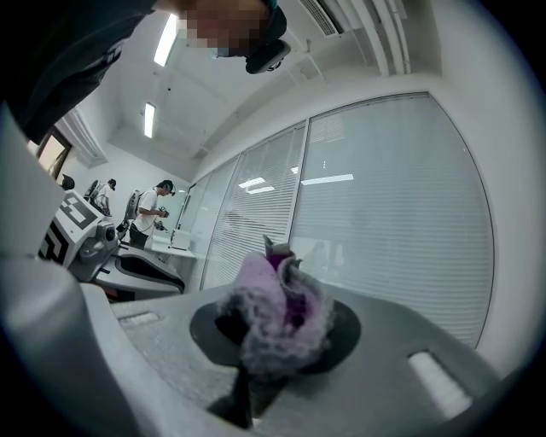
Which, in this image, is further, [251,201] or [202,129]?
[202,129]

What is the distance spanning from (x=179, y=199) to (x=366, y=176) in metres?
4.10

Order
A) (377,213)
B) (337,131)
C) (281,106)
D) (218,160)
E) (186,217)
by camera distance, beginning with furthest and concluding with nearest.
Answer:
1. (186,217)
2. (218,160)
3. (281,106)
4. (337,131)
5. (377,213)

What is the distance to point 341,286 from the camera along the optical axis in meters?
0.52

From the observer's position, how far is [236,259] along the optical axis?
1.05 metres

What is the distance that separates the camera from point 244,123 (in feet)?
7.04

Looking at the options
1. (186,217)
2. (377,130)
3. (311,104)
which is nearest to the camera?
(377,130)

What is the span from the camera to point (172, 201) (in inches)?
118.87

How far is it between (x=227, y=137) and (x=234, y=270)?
2.75m

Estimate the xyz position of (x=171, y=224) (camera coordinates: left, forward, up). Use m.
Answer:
(2.831, 2.963, -0.240)

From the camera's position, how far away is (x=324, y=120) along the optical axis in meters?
0.92

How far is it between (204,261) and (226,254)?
52.0 cm

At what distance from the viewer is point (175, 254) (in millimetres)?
1372

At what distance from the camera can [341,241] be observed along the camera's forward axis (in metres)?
0.59

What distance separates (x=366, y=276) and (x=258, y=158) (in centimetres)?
142.7

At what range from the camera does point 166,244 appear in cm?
156.7

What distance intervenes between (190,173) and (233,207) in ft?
10.51

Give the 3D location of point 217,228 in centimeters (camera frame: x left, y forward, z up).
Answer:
(68.0, 144.1, -15.4)

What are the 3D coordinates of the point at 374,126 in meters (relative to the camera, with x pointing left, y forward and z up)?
(-0.654, 0.625, 0.584)

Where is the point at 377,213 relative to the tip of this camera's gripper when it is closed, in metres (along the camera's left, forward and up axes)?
(-0.492, 0.410, 0.060)

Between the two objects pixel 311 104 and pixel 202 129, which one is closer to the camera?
pixel 311 104

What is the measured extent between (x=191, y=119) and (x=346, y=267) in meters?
3.47

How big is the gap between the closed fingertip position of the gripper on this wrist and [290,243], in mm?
682

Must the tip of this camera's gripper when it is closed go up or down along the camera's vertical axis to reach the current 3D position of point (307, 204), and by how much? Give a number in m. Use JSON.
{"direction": "up", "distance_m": 0.120}

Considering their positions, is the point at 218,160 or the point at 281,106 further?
the point at 218,160

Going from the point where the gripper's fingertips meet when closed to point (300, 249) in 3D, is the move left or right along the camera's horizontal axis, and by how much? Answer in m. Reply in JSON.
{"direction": "right", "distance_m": 0.154}

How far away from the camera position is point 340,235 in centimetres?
60.0
